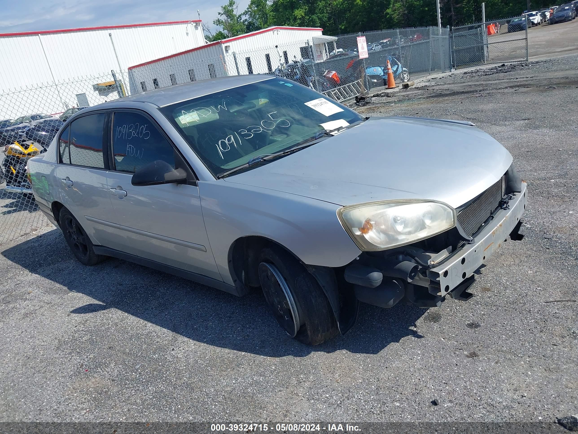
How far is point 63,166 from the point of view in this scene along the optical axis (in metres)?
5.08

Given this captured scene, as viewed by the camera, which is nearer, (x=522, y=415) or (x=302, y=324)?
(x=522, y=415)

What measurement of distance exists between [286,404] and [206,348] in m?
0.93

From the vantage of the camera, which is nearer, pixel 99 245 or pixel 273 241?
pixel 273 241

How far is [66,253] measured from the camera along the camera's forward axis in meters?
6.25

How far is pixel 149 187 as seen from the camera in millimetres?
3842

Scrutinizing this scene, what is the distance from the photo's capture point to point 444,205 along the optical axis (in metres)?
2.72

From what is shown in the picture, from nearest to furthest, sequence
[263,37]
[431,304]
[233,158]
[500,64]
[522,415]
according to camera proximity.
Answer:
[522,415] → [431,304] → [233,158] → [500,64] → [263,37]

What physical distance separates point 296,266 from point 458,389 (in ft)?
3.80

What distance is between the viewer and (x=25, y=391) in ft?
11.3

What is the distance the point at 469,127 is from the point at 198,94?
225cm

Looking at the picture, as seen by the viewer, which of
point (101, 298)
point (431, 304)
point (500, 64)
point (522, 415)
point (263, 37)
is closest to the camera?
point (522, 415)

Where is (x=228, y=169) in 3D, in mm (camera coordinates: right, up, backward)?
(-436, 338, -3449)

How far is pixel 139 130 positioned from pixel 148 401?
2144mm

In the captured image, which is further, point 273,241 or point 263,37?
point 263,37

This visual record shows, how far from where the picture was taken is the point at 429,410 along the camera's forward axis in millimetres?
2512

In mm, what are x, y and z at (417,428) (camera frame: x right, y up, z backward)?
(643, -1056, -2410)

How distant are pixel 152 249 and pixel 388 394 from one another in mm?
2371

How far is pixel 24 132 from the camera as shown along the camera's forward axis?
11125 mm

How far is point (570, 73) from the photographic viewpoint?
13.7 metres

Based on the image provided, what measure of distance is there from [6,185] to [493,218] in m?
9.35

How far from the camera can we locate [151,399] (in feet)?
10.00

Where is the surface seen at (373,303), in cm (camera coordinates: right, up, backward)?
(49, -50, -280)
